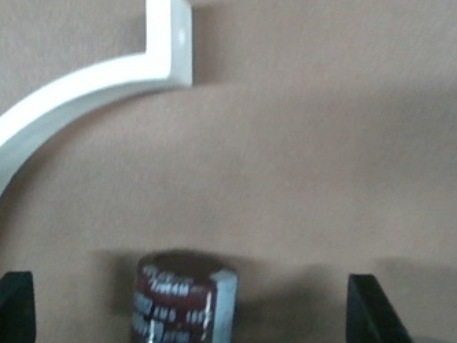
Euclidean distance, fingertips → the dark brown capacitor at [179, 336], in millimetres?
24 mm.

